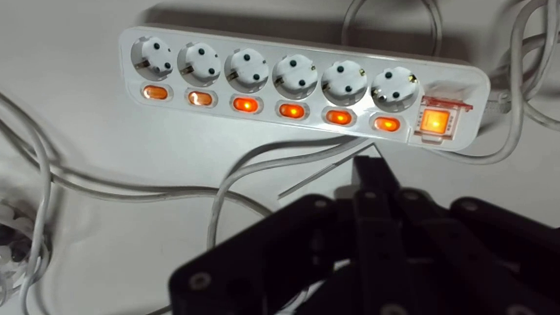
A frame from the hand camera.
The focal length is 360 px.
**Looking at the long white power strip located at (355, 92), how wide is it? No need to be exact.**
7 cm

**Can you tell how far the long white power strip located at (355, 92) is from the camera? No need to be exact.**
32 cm

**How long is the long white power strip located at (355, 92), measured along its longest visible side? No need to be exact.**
31 cm

